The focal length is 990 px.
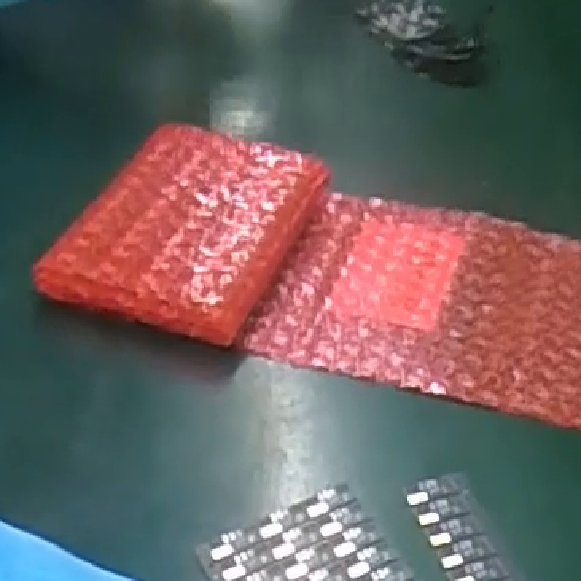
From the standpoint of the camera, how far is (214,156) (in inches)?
19.65

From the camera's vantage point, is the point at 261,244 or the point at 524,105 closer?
the point at 261,244

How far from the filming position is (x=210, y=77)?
0.68 meters

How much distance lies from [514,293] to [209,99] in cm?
30.5

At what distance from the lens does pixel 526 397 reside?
409 millimetres

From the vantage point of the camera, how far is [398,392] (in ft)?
1.36

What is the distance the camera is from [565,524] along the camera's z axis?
0.36 meters

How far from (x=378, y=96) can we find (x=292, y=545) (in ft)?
1.22

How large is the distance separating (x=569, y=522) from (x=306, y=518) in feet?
0.33

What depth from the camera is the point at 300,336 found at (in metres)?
0.44

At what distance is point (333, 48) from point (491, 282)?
0.24 m

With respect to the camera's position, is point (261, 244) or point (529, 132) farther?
point (529, 132)

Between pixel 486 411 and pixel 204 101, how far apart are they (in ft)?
1.18

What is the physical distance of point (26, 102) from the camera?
0.67 m

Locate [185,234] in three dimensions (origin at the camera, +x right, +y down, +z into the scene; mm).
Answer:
(-47, -24, 456)

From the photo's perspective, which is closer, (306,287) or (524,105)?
(306,287)

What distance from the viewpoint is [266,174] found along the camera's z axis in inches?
19.26

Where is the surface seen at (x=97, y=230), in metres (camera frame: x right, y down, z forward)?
(-0.087, -0.026, 0.463)

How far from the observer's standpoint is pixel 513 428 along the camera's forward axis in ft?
1.31

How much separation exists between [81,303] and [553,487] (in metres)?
0.22

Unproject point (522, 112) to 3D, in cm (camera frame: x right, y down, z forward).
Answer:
(16.2, -12.2, 69.2)
